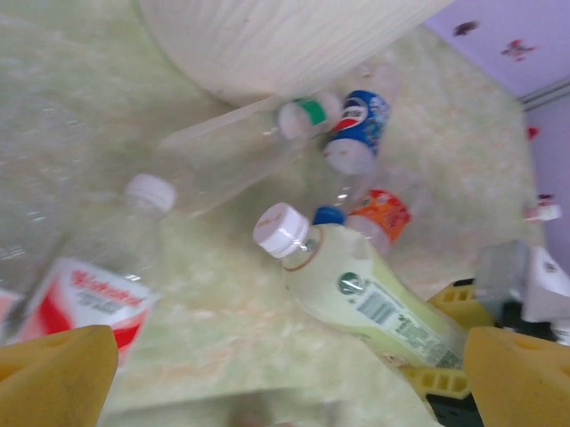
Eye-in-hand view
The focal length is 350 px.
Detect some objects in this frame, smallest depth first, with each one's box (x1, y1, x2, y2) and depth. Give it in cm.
clear plastic bottle: [14, 174, 175, 363]; 19.7 cm
clear plastic bottle: [253, 203, 467, 367]; 20.1 cm
clear plastic bottle: [151, 93, 342, 214]; 31.7 cm
clear plastic bottle: [345, 169, 430, 255]; 35.3 cm
orange label bottle: [350, 189, 412, 243]; 35.5 cm
blue Pepsi bottle: [323, 63, 399, 174]; 35.9 cm
clear plastic bottle: [312, 63, 399, 223]; 37.2 cm

